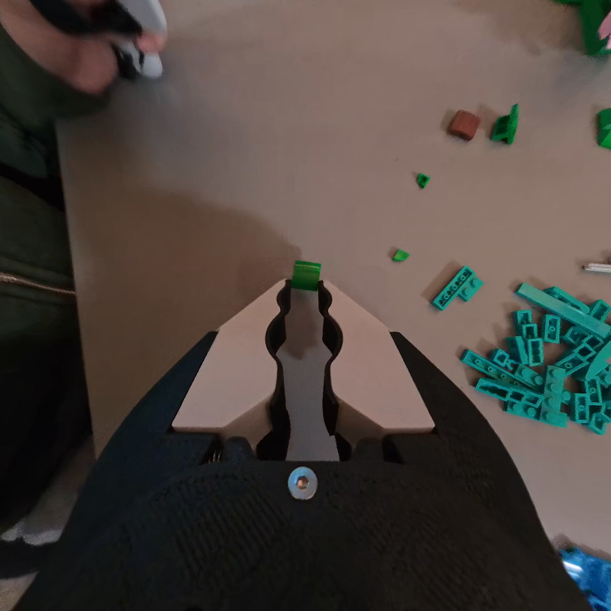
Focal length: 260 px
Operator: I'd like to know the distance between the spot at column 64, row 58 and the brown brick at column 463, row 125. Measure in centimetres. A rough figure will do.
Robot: 25
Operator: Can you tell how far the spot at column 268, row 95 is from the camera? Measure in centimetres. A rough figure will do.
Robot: 19
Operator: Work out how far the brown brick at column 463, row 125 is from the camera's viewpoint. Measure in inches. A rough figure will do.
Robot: 7
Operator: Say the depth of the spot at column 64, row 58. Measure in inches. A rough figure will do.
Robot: 6
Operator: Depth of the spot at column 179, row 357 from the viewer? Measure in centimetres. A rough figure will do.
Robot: 16
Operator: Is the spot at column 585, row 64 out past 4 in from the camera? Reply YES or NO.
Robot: YES
